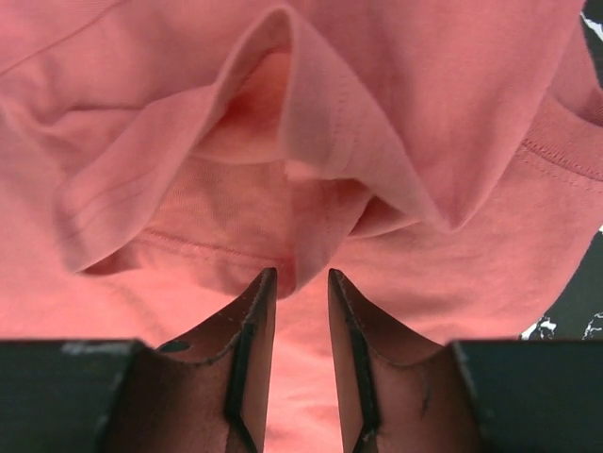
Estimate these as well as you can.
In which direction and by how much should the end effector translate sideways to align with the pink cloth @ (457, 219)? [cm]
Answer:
6.3 centimeters right
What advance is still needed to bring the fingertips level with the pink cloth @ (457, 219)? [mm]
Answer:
approximately 17 millimeters
